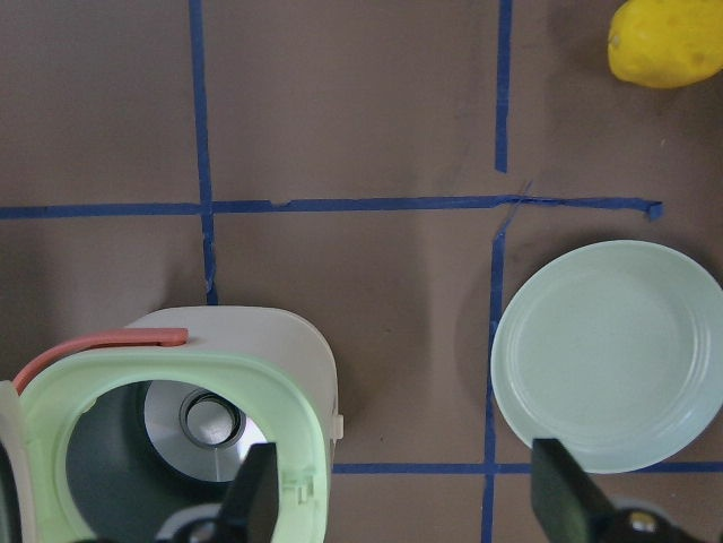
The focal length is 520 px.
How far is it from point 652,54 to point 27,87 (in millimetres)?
477

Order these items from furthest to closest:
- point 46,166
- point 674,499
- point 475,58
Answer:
1. point 674,499
2. point 46,166
3. point 475,58

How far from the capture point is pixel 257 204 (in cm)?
43.2

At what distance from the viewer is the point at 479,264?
0.434m

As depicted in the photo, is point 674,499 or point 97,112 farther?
point 674,499

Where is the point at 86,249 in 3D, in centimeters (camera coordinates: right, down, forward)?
(-24.1, -1.6, 44.5)

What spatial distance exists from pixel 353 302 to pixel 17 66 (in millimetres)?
333

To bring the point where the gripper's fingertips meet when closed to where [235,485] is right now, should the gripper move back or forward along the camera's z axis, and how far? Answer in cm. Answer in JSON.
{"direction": "back", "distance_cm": 3.4}

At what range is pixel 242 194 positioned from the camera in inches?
16.99

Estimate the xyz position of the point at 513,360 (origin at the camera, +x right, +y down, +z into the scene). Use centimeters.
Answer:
(12.0, 7.6, 43.2)

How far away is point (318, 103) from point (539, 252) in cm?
21.7

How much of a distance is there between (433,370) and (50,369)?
286mm

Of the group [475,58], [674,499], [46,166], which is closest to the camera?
[475,58]

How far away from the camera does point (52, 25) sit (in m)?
0.412

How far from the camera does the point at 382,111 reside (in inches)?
16.36

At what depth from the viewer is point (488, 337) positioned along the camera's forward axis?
1.459ft

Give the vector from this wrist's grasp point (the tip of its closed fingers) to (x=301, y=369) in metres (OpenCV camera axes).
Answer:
(-0.053, 0.004, 0.169)

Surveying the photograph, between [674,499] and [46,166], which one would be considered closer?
[46,166]

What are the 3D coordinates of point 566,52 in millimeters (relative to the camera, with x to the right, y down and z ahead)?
(153, -166, 402)

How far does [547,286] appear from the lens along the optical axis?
0.424 metres

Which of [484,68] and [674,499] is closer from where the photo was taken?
[484,68]

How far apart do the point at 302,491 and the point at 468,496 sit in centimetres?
23.2

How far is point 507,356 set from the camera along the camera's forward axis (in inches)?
16.96

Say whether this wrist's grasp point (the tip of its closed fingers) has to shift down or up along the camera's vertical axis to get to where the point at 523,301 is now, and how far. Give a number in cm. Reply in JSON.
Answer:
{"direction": "up", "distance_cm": 3.3}

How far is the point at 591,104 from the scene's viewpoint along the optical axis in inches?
16.09

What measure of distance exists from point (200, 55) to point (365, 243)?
7.80 inches

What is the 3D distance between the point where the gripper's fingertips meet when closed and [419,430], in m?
0.315
